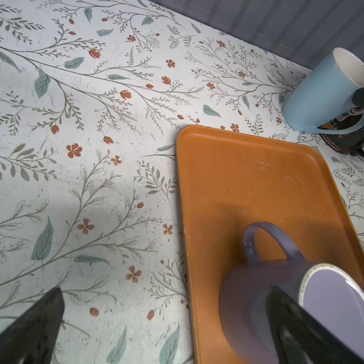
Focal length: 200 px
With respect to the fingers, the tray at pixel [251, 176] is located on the right.
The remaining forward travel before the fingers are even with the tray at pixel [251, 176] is 19.6 centimetres.
